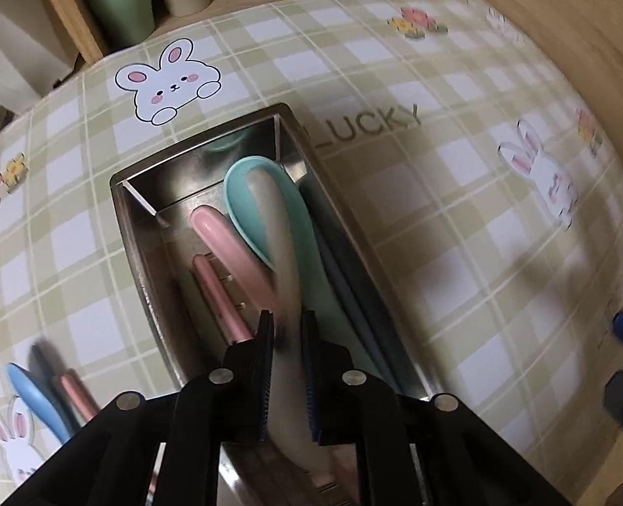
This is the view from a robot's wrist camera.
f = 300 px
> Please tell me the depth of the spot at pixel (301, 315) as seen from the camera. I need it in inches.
~4.9 inches
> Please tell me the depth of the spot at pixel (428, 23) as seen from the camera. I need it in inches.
~9.5 inches
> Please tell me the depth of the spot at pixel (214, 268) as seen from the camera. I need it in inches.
~6.0 inches
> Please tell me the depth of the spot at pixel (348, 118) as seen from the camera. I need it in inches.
~7.4 inches
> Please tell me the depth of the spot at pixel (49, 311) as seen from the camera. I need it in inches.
~5.4 inches
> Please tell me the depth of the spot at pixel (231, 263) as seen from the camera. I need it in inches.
~5.6 inches
